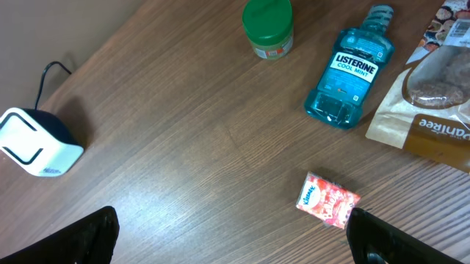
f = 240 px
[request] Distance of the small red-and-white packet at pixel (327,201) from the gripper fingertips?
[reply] approximately 268 mm
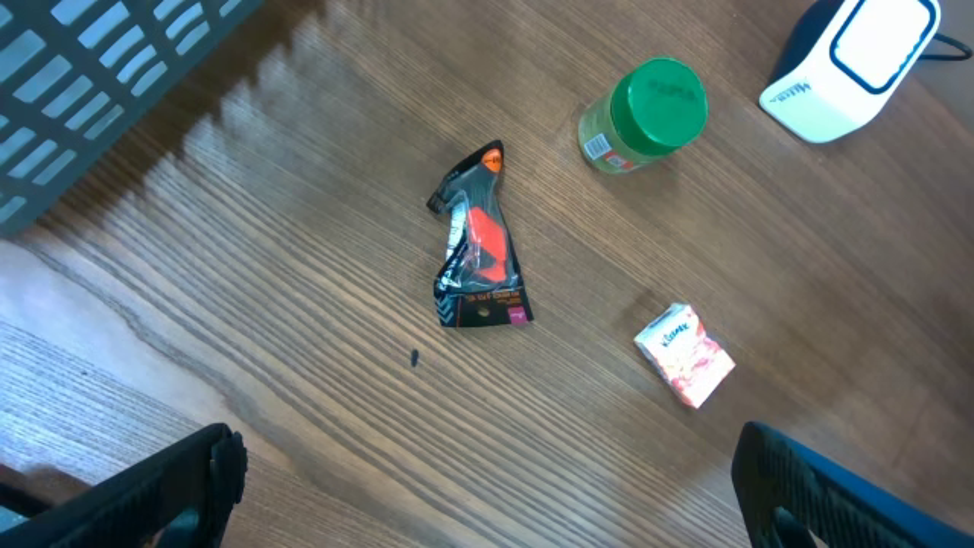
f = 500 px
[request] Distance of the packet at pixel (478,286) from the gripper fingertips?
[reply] approximately 281 mm
